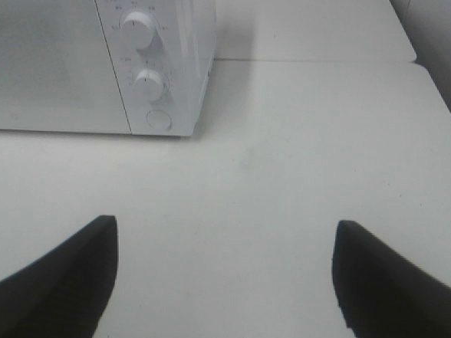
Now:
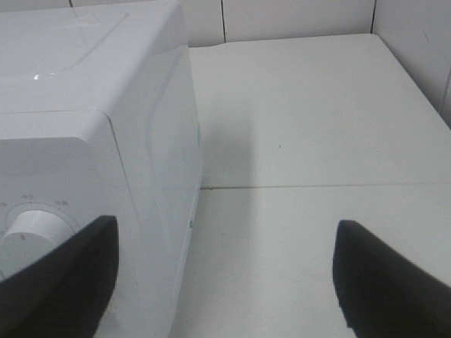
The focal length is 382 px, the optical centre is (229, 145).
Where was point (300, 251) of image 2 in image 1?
[281, 93]
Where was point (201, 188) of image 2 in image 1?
[214, 59]
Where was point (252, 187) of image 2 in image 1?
[251, 60]
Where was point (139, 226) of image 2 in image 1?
[186, 39]
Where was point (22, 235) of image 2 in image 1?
[133, 22]
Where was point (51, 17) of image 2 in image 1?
out of view
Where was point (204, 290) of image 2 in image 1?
[216, 109]
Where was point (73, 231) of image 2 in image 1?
[155, 27]
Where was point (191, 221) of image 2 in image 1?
[208, 73]
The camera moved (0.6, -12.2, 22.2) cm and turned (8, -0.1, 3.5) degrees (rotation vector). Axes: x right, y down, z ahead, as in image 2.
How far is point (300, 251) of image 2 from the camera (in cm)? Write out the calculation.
Match in image 1: (281, 93)
Lens distortion: small
Without the rotation = (281, 93) rotated by (-8, 0.1, -3.5) degrees = (280, 144)
Shift in y = 144 - 251 = -107 px
Pixels from centre = 144 - 145 = -1 px
Depth = (focal length * move down - pixels from centre * move ahead) / shift = (382 * (-12.2) - (-1) * 22.2) / (-107) = (-4660.4 - (-22.2)) / (-107) = -4638.2 / (-107) = 43.3 cm
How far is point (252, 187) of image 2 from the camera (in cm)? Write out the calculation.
Match in image 1: (251, 60)
Lens distortion: small
Without the rotation = (251, 60) rotated by (-8, 0.1, -3.5) degrees = (248, 113)
Shift in y = 113 - 187 = -74 px
Pixels from centre = 113 - 145 = -32 px
Depth = (focal length * move down - pixels from centre * move ahead) / shift = (382 * (-12.2) - (-32) * 22.2) / (-74) = (-4660.4 - (-710.4)) / (-74) = -3950 / (-74) = 53.4 cm
